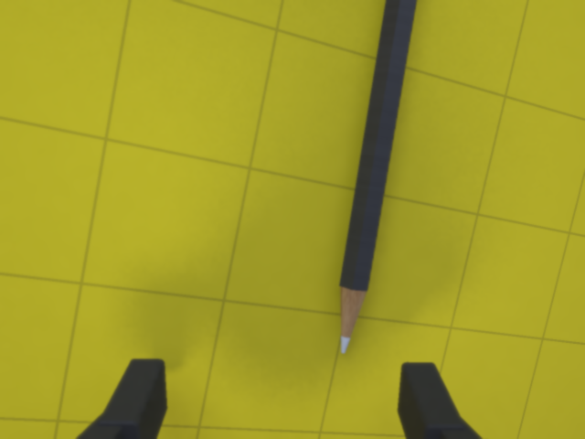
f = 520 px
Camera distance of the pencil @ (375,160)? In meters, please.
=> Roughly 0.151 meters from the viewpoint.
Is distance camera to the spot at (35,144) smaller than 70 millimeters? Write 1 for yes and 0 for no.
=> 0
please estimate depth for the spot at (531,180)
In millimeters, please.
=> Somewhere near 178 millimeters.
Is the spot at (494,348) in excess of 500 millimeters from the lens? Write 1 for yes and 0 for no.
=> 0
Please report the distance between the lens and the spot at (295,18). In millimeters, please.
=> The spot at (295,18) sits about 148 millimeters away.
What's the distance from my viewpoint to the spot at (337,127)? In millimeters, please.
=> Somewhere near 156 millimeters.
